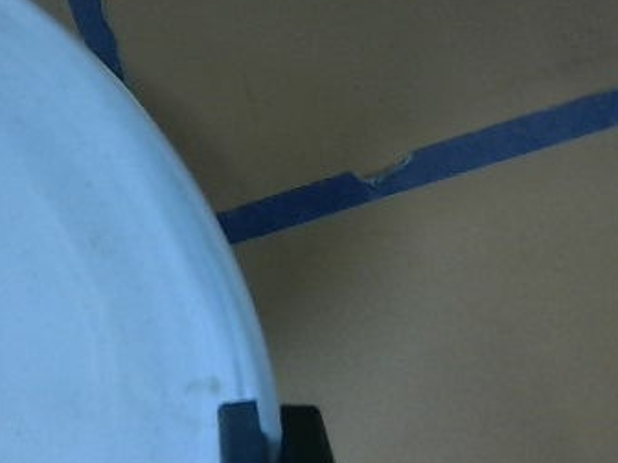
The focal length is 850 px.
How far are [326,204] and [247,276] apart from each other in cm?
3.0

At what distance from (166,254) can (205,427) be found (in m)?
0.033

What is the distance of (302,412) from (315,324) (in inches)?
3.43

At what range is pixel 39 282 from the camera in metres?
0.161

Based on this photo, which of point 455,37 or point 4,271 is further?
point 455,37

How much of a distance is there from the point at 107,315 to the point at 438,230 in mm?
108

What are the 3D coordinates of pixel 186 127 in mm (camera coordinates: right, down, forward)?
(-34, -29, 234)

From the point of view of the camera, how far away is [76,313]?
0.162 m

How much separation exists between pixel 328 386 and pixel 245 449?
0.107m

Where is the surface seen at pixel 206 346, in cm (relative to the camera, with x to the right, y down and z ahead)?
(-1.8, 2.0, 15.0)

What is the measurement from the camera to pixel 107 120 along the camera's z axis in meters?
0.141

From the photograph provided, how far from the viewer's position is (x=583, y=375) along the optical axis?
24.4cm

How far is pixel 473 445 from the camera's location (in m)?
0.249

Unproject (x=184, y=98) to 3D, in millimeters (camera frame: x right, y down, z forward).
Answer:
(-34, -37, 233)

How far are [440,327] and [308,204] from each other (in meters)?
0.049

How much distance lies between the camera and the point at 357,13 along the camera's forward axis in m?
0.226

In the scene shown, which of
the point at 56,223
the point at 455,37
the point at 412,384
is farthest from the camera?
the point at 412,384

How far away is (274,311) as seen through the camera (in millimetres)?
244

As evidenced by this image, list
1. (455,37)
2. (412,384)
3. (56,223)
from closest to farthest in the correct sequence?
(56,223)
(455,37)
(412,384)

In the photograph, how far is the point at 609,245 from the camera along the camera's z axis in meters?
0.236

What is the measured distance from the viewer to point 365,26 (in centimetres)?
22.6

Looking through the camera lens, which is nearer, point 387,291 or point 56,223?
point 56,223

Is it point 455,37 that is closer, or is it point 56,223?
point 56,223
